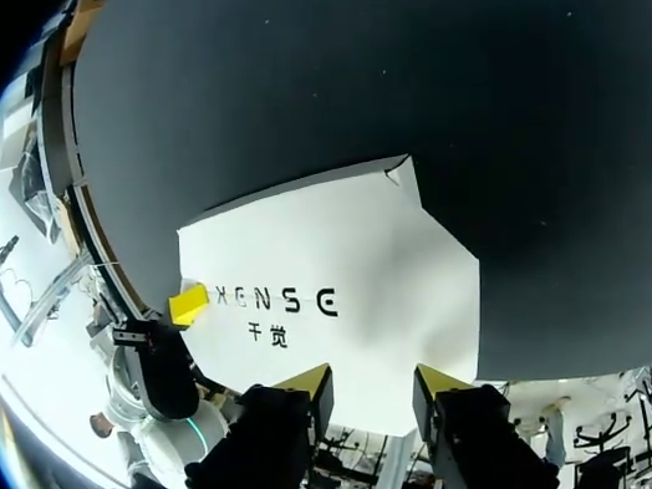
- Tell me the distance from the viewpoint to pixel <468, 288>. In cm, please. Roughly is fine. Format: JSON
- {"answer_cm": 12}
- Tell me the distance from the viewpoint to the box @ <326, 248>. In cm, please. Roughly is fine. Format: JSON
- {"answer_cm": 13}
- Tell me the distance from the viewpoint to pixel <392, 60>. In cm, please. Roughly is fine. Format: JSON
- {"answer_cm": 11}
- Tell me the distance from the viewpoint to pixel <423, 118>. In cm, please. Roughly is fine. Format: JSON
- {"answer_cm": 12}
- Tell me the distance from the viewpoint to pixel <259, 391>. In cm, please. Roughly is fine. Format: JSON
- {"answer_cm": 8}
